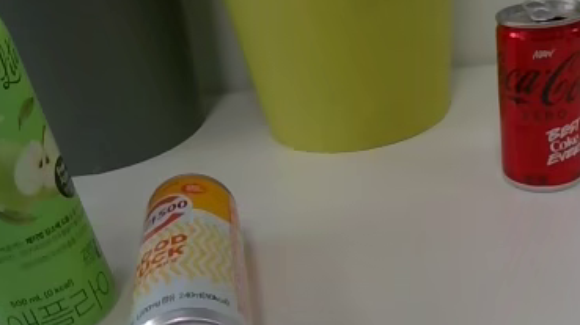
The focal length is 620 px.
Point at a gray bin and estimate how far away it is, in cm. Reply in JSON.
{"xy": [79, 3], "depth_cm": 44.0}
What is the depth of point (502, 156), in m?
0.39
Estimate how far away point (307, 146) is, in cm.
48.1
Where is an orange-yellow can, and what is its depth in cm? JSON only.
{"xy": [190, 289], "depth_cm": 25.3}
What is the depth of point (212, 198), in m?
0.33
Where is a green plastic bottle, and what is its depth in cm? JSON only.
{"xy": [36, 201], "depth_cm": 28.8}
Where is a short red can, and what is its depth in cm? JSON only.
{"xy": [544, 96], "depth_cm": 34.5}
